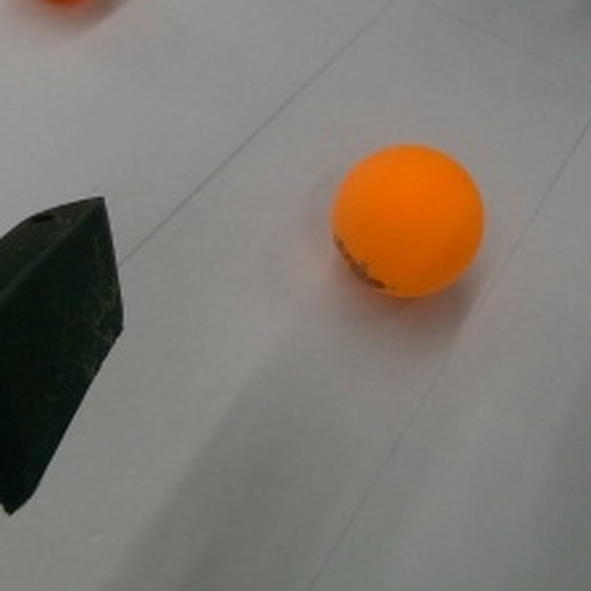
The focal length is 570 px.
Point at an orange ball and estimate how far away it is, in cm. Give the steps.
Position in the image: (408, 206)
Endpoints: (408, 145), (408, 295)
Span in the image = 295 - 145 = 150 px
Physical span: about 3.8 cm
Depth = focal length * physical span / span in the image = 570 * 3.8 / 150 = 14.4 cm
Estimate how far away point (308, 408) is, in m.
0.14
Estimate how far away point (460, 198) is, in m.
0.14
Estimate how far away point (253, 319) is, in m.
0.16
